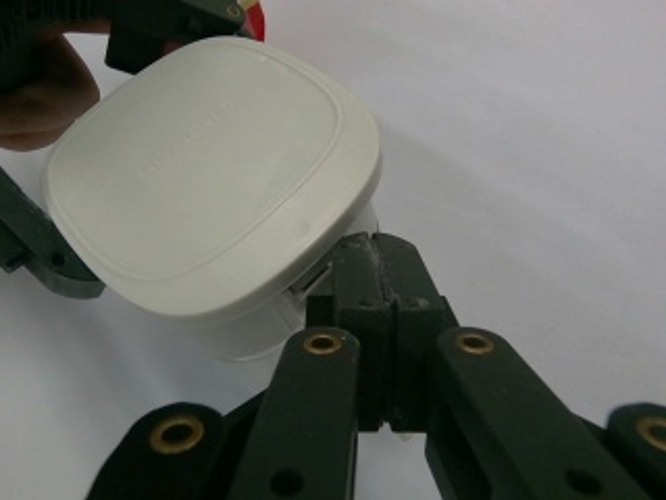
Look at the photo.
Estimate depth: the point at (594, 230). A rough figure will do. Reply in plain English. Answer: The range from the camera to the point at (594, 230) is 202 mm.
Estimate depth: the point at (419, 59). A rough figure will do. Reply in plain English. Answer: The range from the camera to the point at (419, 59) is 287 mm.
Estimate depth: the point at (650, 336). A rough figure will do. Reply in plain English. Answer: The range from the camera to the point at (650, 336) is 173 mm.
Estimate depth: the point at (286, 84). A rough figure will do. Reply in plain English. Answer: The range from the camera to the point at (286, 84) is 126 mm.
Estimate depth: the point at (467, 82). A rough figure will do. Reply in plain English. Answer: The range from the camera to the point at (467, 82) is 267 mm.
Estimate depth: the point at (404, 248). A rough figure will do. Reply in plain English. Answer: The range from the camera to the point at (404, 248) is 111 mm.
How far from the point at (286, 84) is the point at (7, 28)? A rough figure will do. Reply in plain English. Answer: The point at (7, 28) and the point at (286, 84) sit about 113 mm from each other.
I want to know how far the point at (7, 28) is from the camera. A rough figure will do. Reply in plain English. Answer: The distance between the lens and the point at (7, 28) is 160 mm.
